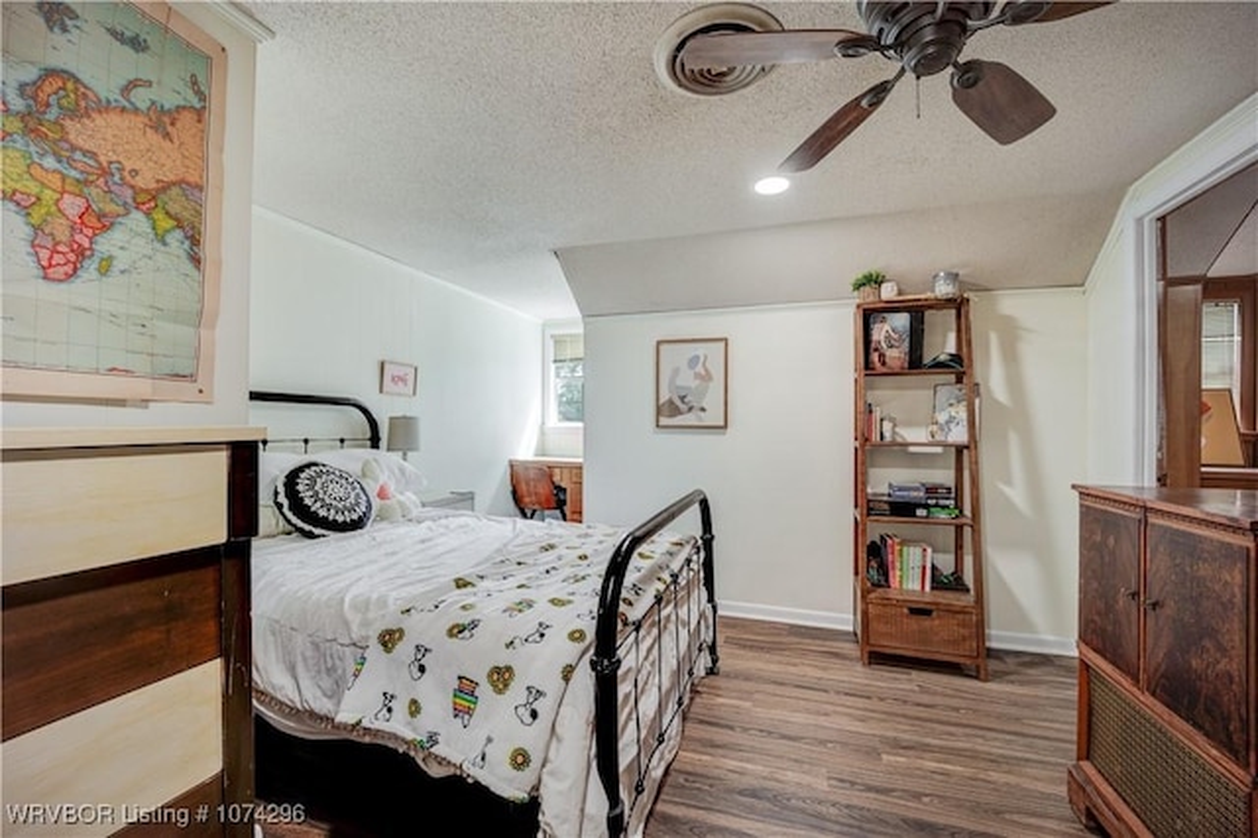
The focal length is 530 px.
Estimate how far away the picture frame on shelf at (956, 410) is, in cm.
311.3
